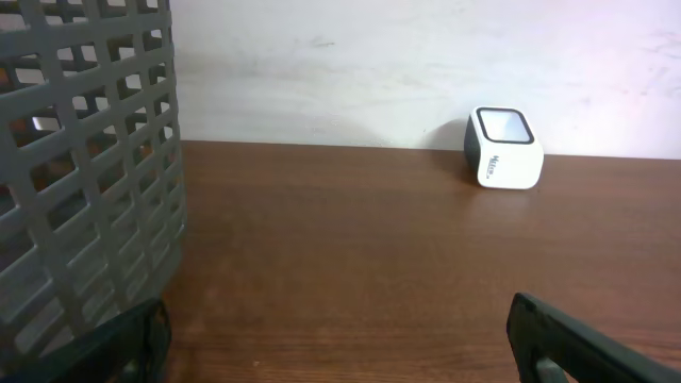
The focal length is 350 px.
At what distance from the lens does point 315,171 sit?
536 millimetres

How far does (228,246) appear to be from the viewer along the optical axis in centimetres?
37.7

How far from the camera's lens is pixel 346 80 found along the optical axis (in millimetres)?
573

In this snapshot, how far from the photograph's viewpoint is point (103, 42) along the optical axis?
0.192m

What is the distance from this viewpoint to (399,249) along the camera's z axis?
1.262 ft

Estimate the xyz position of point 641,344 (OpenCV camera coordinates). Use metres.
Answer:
(0.252, 0.128, 0.289)

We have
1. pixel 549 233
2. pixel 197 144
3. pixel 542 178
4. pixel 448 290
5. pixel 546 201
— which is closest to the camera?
pixel 448 290

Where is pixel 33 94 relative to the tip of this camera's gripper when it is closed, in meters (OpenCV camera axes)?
(-0.134, -0.077, 0.055)

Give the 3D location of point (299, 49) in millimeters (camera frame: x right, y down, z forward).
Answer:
(-68, -229, 551)

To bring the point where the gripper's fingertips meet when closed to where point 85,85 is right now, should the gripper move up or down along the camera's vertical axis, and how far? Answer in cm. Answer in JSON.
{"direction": "up", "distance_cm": 9.0}

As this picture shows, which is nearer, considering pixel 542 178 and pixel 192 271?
pixel 192 271

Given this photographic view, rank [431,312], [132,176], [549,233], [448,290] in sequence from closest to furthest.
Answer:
[132,176] < [431,312] < [448,290] < [549,233]

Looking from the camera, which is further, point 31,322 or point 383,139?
point 383,139

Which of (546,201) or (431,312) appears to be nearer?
(431,312)

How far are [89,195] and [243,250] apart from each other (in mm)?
193

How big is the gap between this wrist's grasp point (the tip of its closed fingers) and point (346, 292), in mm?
239

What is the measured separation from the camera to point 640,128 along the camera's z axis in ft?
1.976

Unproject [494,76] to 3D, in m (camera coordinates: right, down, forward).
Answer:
(0.250, -0.192, 0.564)

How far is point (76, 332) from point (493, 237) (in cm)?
39.5

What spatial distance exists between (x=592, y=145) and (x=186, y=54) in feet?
2.368

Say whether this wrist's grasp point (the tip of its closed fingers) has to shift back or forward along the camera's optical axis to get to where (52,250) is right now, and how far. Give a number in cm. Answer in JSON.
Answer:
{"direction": "forward", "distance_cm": 7.4}

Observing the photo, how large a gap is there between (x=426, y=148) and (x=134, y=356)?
59.8 centimetres

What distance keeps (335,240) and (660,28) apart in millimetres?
596

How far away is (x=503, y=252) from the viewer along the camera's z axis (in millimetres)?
386

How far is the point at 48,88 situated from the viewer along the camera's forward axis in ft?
0.517

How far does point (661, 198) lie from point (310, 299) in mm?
544

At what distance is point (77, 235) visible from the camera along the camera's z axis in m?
0.186
